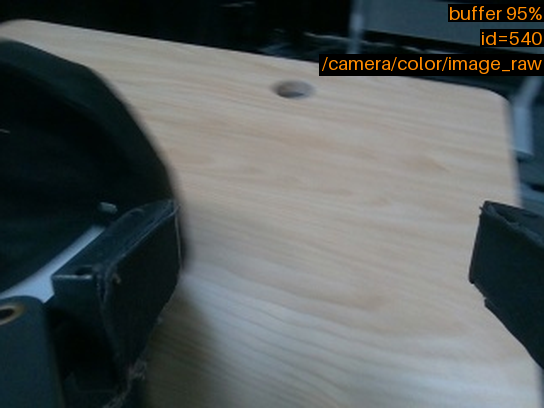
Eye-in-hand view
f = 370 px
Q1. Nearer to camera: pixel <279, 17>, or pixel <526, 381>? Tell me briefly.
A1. Pixel <526, 381>.

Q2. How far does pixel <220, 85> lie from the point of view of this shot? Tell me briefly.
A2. About 0.48 metres from the camera.

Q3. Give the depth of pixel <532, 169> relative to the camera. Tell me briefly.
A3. 1.24 metres.

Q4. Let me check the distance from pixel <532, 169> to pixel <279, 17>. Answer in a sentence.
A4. It comes to 1.50 metres.

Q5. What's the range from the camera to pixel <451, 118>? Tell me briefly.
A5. Around 0.41 metres.

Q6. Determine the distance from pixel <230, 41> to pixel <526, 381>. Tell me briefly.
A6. Best guess: 1.87 metres.

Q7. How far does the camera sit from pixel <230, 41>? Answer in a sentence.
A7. It's about 1.81 metres away.

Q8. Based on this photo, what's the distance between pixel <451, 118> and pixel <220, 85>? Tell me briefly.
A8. About 0.28 metres, straight-line.

